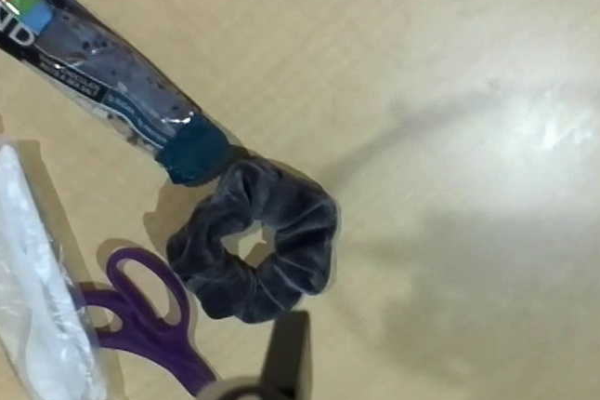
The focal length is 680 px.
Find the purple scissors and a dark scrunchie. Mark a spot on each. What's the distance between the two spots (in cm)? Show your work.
Purple scissors: pixel (162, 343), depth ≈ 42.5 cm
Dark scrunchie: pixel (300, 239), depth ≈ 40.1 cm
Offset in the image plane ≈ 10.9 cm
Depth offset = 42.5 - 40.1 = 2.4 cm
Straight-line distance = √(offset in the image plane² + depth offset²) = √(10.9² + 2.4²) = 11.2 cm
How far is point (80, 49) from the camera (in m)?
0.323
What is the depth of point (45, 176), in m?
0.367
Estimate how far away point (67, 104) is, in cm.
35.2
